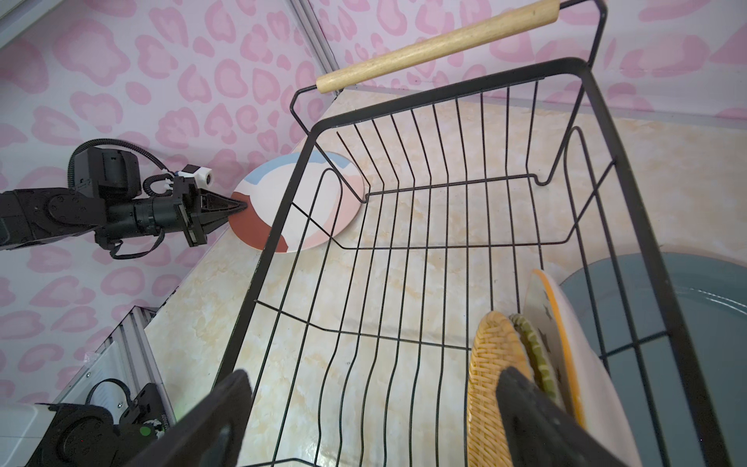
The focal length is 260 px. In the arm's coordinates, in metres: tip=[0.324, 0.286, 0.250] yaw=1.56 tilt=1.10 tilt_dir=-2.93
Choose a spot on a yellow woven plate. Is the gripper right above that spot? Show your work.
Yellow woven plate: at (486, 365)
Going straight down, the gripper lands at: (457, 408)
Gap right in the picture ≈ 0.039 m
Gap up in the picture ≈ 0.020 m
Picture right, in the arm's axes = (cos(yaw), sin(yaw)) = (cos(1.56), sin(1.56)) = (0.011, 1.000)
Picture up, in the arm's axes = (-sin(yaw), cos(yaw)) = (-1.000, 0.011)
Move = gap right × picture right + gap up × picture up = 0.039 × (0.011, 1.000) + 0.020 × (-1.000, 0.011) = (-0.020, 0.039) m
Target = tip + move = (0.324, 0.286) + (-0.020, 0.039) = (0.304, 0.325) m
Distance to move = √((-0.020)² + 0.039²) = 0.044 m
Lined up (within 0.02 m)? 0.044 ≥ 0.02, so no
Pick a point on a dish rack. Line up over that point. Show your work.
Dish rack: at (465, 218)
Going straight down, the gripper lands at: (457, 408)
Gap right in the picture ≈ 0.052 m
Gap up in the picture ≈ 0.220 m
Picture right, in the arm's axes = (cos(yaw), sin(yaw)) = (cos(1.56), sin(1.56)) = (0.011, 1.000)
Picture up, in the arm's axes = (-sin(yaw), cos(yaw)) = (-1.000, 0.011)
Move = gap right × picture right + gap up × picture up = 0.052 × (0.011, 1.000) + 0.220 × (-1.000, 0.011) = (-0.219, 0.054) m
Target = tip + move = (0.324, 0.286) + (-0.219, 0.054) = (0.105, 0.340) m
Distance to move = √((-0.219)² + 0.054²) = 0.226 m
Lined up before moving (within 0.02 m)? 0.226 ≥ 0.02, so no
